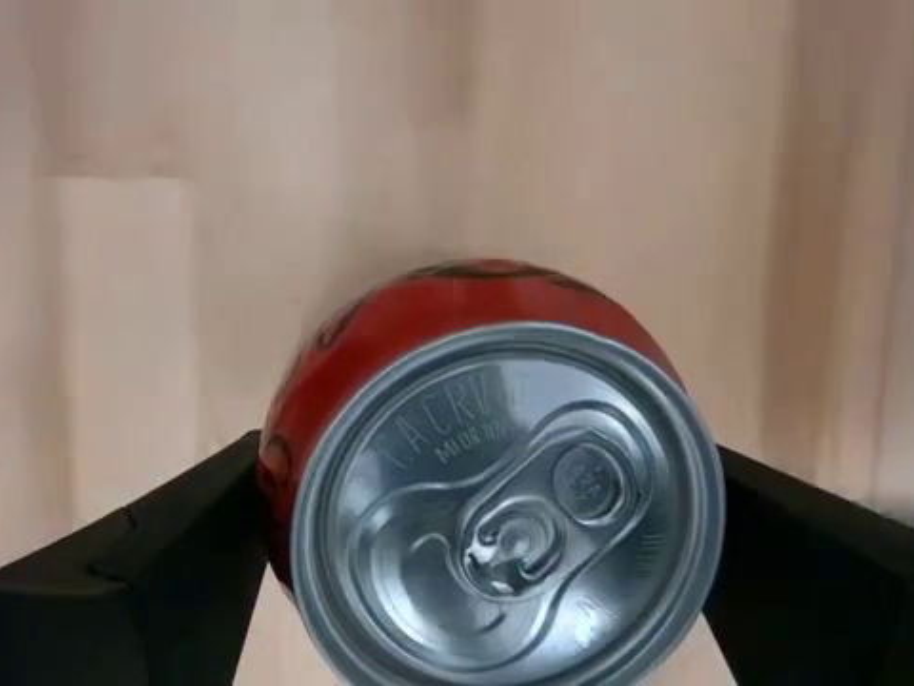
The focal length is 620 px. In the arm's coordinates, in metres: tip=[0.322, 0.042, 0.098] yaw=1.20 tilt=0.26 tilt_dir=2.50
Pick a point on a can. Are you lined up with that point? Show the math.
Can: at (492, 477)
Where the gripper would land: (480, 452)
Error right in the image ≈ -0.003 m
Error up in the image ≈ 0.006 m, ignoring height (the point only appears below the landing spot because of the viewpoint)
Image right, in the arm's axes = (cos(yaw), sin(yaw)) = (cos(1.20), sin(1.20)) = (0.362, 0.932)
Image up, in the arm's axes = (-sin(yaw), cos(yaw)) = (-0.932, 0.362)
Move = error right * image right + error up * image up = -0.003 * (0.362, 0.932) + 0.006 * (-0.932, 0.362) = (-0.007, -0.001) m
Goal = tip + move = (0.322, 0.042) + (-0.007, -0.001) = (0.315, 0.041) m
Distance to move = sqrt((-0.007)^2 + (-0.001)^2) = 0.007 m
Lined up (within 0.02 m)? 0.007 < 0.02, so yes
